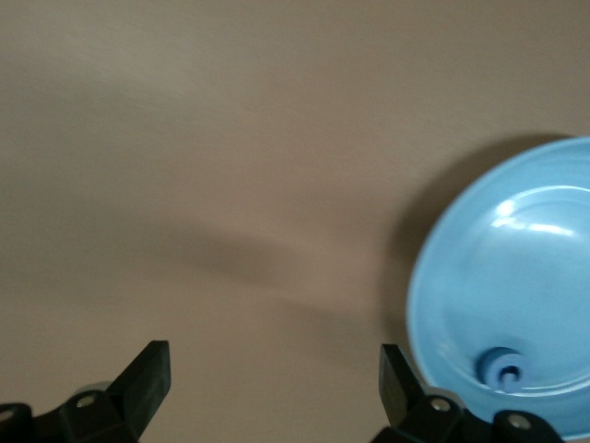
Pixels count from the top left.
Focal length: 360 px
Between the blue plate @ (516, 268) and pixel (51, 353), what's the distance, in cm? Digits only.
32.9
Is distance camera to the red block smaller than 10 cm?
not in this picture
